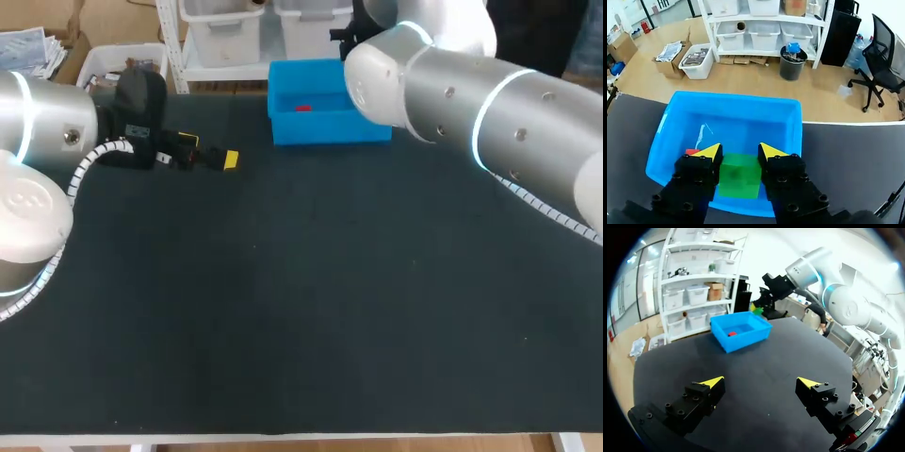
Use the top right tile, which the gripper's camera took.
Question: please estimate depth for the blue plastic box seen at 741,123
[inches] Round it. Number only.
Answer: 10

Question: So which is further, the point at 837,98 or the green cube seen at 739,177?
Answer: point at 837,98

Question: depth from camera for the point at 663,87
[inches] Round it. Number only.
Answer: 49

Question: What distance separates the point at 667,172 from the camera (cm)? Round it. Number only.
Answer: 19

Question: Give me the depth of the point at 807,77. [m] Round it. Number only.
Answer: 1.24

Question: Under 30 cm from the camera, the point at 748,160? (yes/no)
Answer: Yes

